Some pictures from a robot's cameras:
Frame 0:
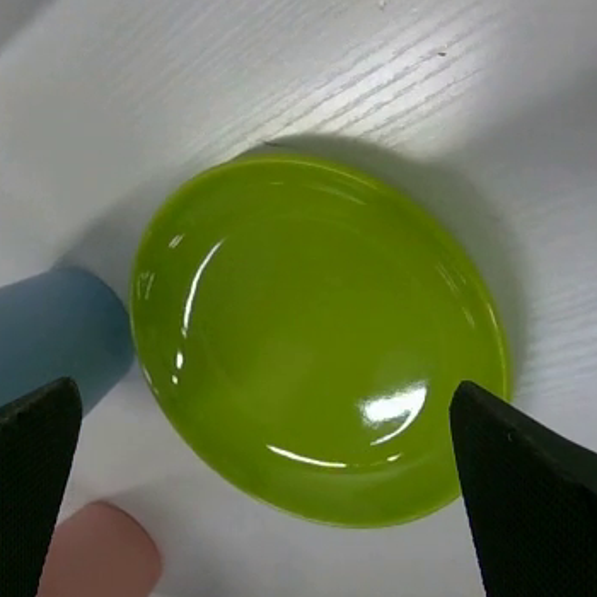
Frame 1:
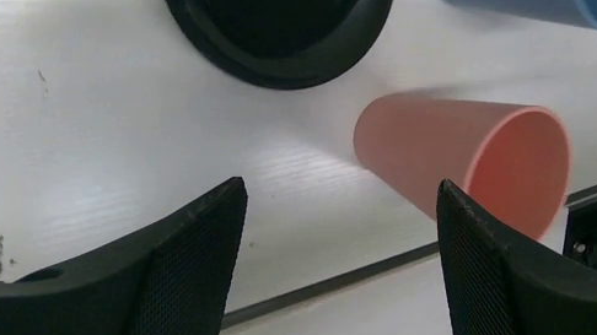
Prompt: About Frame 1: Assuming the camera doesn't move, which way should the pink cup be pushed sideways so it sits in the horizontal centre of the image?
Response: left

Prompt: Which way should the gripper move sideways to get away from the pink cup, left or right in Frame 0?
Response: right

